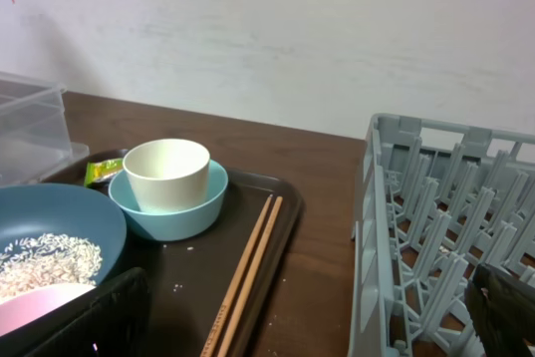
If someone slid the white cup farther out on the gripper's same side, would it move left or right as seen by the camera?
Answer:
Left.
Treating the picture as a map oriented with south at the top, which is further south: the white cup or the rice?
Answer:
The white cup.
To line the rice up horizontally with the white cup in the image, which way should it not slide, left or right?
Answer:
Left.
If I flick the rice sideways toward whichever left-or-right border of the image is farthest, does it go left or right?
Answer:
Right.
